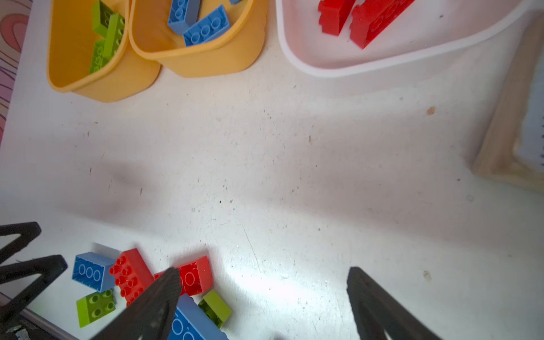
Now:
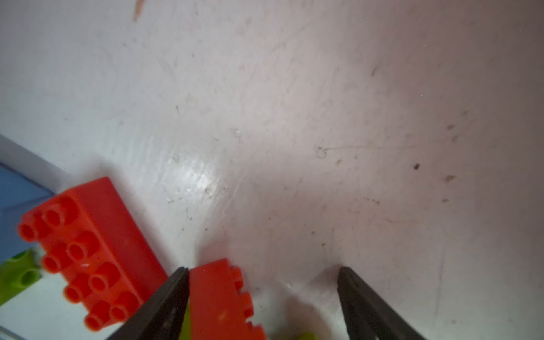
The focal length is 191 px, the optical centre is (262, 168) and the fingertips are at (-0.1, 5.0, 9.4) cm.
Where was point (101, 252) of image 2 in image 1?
[136, 280]
